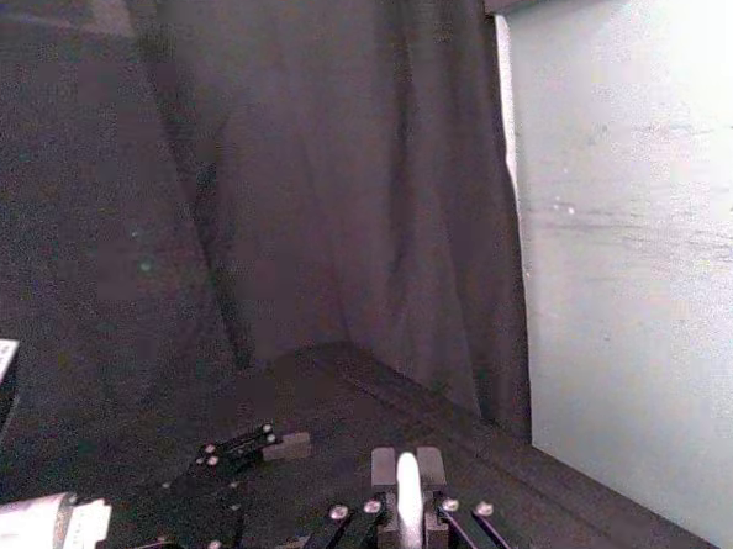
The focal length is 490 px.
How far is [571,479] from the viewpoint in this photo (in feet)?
1.43

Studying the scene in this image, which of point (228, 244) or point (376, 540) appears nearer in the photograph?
point (376, 540)

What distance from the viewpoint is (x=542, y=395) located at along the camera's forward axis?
0.87 m

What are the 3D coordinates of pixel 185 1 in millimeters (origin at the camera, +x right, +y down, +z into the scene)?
(-235, -355, 634)

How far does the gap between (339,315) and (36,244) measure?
44.6 cm

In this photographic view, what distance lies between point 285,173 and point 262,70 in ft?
0.48

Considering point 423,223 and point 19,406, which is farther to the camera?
point 423,223

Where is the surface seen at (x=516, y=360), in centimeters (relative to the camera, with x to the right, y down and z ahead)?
(26.1, 15.0, 83.9)

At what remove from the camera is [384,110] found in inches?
29.40

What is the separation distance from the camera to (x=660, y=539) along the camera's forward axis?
1.185 feet

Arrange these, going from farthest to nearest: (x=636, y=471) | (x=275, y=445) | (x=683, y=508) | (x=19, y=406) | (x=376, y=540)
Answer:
(x=636, y=471)
(x=683, y=508)
(x=19, y=406)
(x=275, y=445)
(x=376, y=540)

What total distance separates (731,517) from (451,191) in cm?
60.2

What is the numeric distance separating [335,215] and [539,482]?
49.3cm

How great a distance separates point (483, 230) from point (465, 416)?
343 mm

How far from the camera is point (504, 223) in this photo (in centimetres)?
78.4

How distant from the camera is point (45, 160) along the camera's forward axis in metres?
0.60

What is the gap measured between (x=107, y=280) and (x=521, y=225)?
63.7 cm

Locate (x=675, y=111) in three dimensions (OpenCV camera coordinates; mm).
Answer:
(369, -194, 571)

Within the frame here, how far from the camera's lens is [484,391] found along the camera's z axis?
2.877 ft

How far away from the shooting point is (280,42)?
2.254 feet

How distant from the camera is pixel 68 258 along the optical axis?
0.63 m

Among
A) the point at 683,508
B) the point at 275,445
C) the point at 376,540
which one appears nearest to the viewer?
the point at 376,540

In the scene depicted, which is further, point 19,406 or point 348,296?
point 348,296
